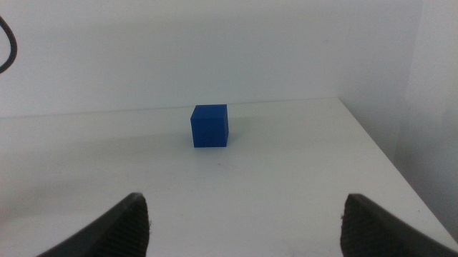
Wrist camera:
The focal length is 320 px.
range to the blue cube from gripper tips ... 353 millimetres
